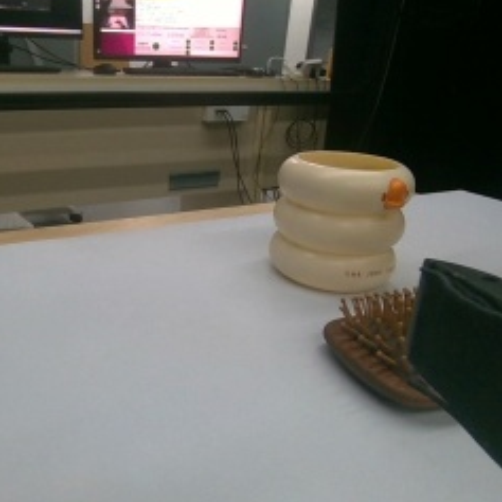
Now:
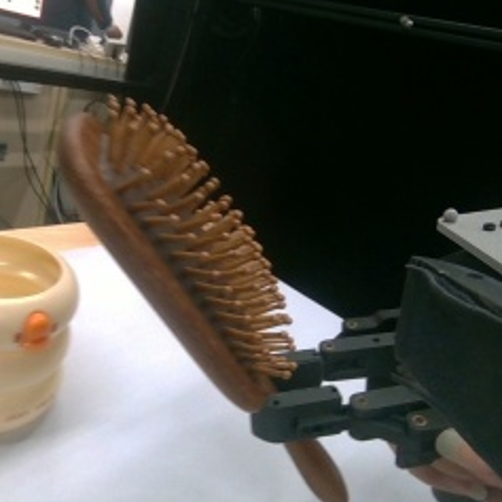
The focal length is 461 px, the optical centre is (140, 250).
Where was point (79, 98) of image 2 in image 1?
[282, 120]
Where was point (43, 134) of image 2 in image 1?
[251, 158]
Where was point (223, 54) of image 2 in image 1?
[437, 44]
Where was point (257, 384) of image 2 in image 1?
moved
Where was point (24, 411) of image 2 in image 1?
[378, 272]
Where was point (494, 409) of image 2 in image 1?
on the gripper
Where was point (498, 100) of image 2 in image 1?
out of view
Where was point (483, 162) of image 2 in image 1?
out of view
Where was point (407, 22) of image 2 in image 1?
out of view
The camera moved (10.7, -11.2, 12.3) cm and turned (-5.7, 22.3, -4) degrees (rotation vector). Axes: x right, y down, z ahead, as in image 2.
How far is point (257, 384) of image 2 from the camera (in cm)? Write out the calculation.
Match in image 1: it moved, so can't triangulate
Estimated depth ≈ 17.2 cm
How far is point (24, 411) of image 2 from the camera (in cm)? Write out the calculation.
Match in image 1: (378, 272)
Lens distortion: small
Corrected for the turn = (378, 272) rotated by (5.7, -22.3, 4) degrees = (180, 235)
Parallax in y = 235 − 411 = -176 px
Pixels from centre = 235 − 250 = -15 px
Depth = (focal length × move down − pixels from centre × move ahead) / parallax = (461 × (-11.2) − (-15) × 12.3) / (-176) = (-5163.2 − (-184.5)) / (-176) = -4978.7 / (-176) = 28.3 cm
